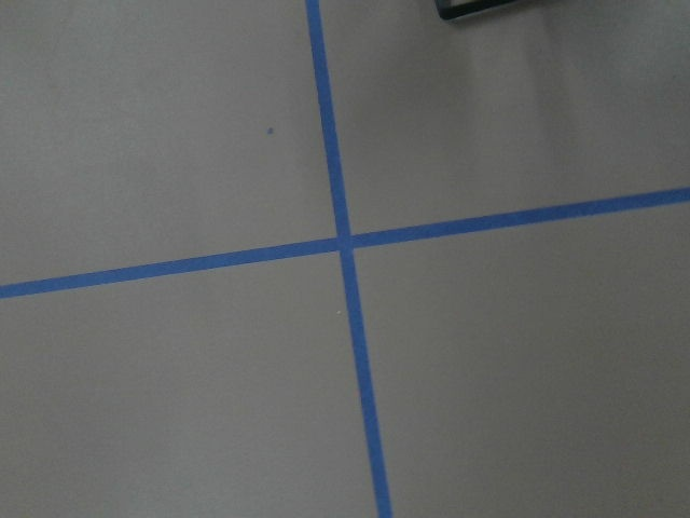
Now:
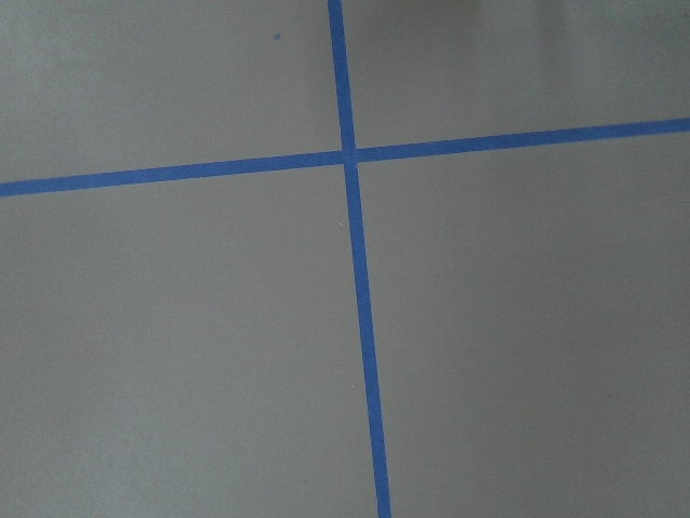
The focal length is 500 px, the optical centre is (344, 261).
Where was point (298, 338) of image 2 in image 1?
[296, 435]
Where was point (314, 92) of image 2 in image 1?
[307, 181]
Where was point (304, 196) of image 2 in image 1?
[300, 286]
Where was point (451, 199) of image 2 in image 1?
[453, 282]
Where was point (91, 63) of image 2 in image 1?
[100, 167]
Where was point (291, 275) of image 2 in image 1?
[288, 368]
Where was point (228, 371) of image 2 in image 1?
[225, 470]
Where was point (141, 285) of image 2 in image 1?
[142, 379]
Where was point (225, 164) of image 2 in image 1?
[222, 256]
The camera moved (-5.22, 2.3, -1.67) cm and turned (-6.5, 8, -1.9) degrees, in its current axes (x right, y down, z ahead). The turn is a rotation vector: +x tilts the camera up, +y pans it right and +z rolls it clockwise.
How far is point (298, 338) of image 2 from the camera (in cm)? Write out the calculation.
In image 1: (296, 435)
Lens distortion: small
With the camera's turn undone = (296, 435) rotated by (6.5, -8, 1.9) degrees = (222, 374)
Parallax in x = 222 - 298 = -76 px
Pixels from centre = 222 - 344 = -122 px
Depth = (focal length * move right - pixels from centre * move ahead) / parallax = (500 * (-5.22) - (-122) * (-1.67)) / (-76) = (-2610 - 203.74) / (-76) = -2813.74 / (-76) = 37.0 cm
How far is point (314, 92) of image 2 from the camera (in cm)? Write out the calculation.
In image 1: (307, 181)
Lens distortion: small
With the camera's turn undone = (307, 181) rotated by (6.5, -8, 1.9) degrees = (237, 117)
Parallax in x = 237 - 314 = -77 px
Pixels from centre = 237 - 344 = -107 px
Depth = (focal length * move right - pixels from centre * move ahead) / parallax = (500 * (-5.22) - (-107) * (-1.67)) / (-77) = (-2610 - 178.69) / (-77) = -2788.69 / (-77) = 36.2 cm
